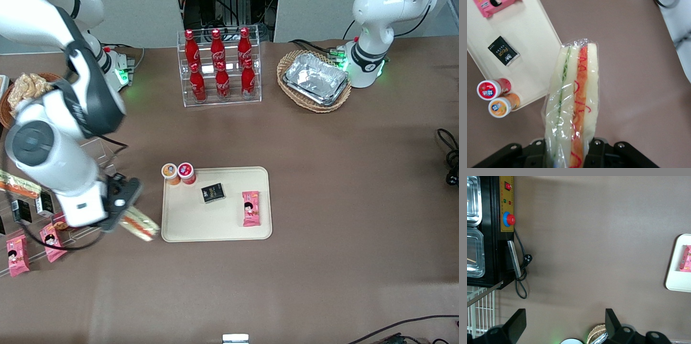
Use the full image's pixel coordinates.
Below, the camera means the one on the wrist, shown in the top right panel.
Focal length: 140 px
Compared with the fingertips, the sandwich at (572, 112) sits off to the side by 3 mm to the right.
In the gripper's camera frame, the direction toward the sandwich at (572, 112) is up.
